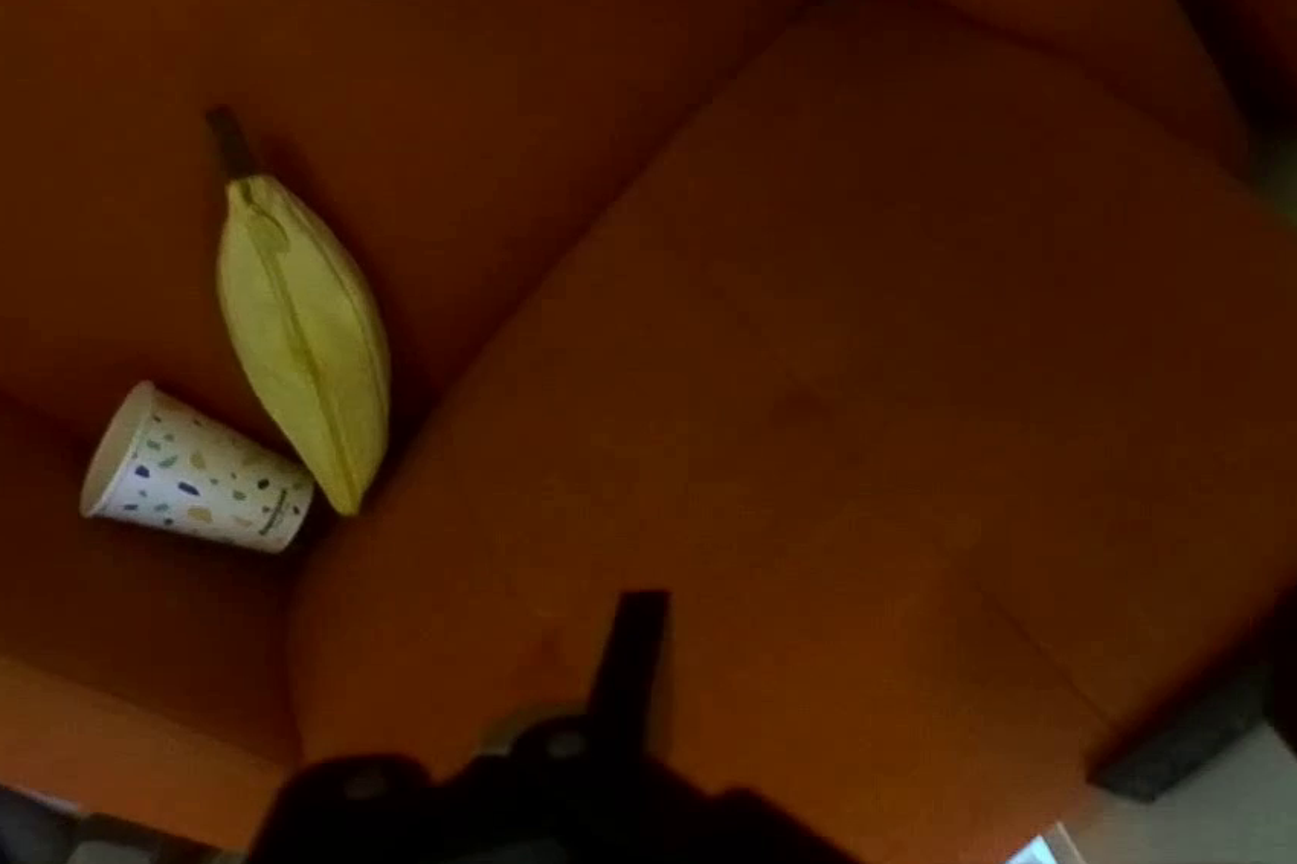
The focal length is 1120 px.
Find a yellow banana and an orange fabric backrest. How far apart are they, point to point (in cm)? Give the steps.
Yellow banana: pixel (304, 324), depth: about 68.3 cm
Orange fabric backrest: pixel (460, 72), depth: about 67.4 cm
Offset in the image plane: about 17.9 cm
Depth offset = 68.3 - 67.4 = 0.9 cm
Straight-line distance = sqrt(offset in the image plane^2 + depth offset^2) = sqrt(17.9^2 + 0.9^2) = 17.9 cm
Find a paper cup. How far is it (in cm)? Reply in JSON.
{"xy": [182, 477], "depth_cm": 69.0}
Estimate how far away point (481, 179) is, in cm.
70.8
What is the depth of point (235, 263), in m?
0.66
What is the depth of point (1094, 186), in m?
0.51
